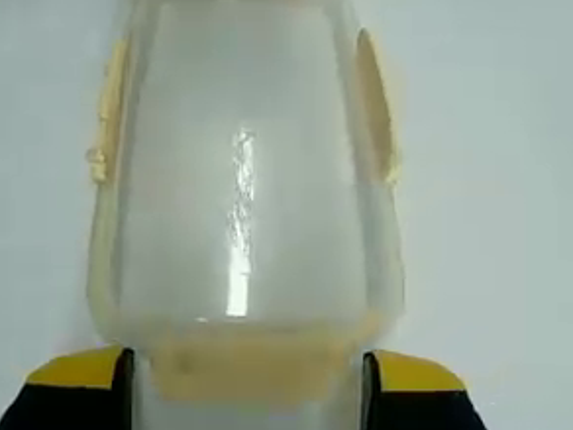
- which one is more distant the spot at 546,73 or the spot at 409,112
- The spot at 546,73.
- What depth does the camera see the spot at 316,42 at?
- Approximately 18.9 centimeters.
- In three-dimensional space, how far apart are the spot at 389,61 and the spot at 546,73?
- Approximately 11.4 centimeters.
